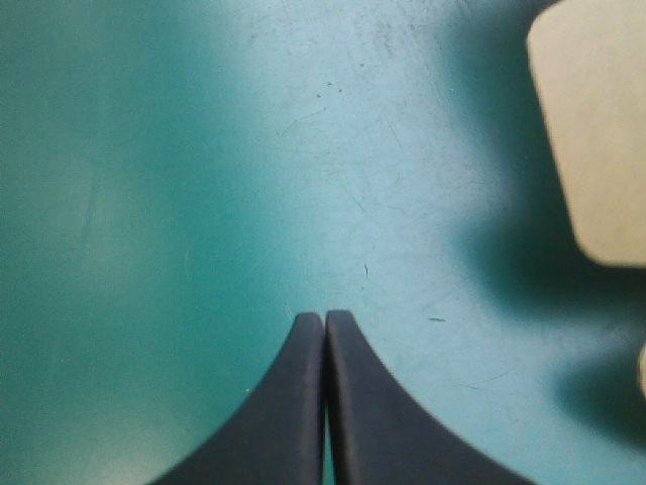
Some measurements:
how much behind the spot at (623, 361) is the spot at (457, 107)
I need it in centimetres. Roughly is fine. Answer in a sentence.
The additional distance from the camera to the spot at (457, 107), beyond the spot at (623, 361), is 8 cm.

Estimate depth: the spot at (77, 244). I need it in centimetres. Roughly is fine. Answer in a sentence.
The estimated depth of the spot at (77, 244) from the camera is 33 cm.

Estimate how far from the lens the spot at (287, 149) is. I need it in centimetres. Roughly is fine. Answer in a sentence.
Along the camera's viewing axis, the spot at (287, 149) is 35 cm out.

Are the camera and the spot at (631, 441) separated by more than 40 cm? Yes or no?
no

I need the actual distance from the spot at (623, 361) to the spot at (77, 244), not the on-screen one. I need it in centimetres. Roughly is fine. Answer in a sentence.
Taking depth into account, the spot at (623, 361) and the spot at (77, 244) are 34 cm apart.

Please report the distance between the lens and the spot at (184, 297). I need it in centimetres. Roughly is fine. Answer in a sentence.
The camera sees the spot at (184, 297) at a depth of 31 cm.

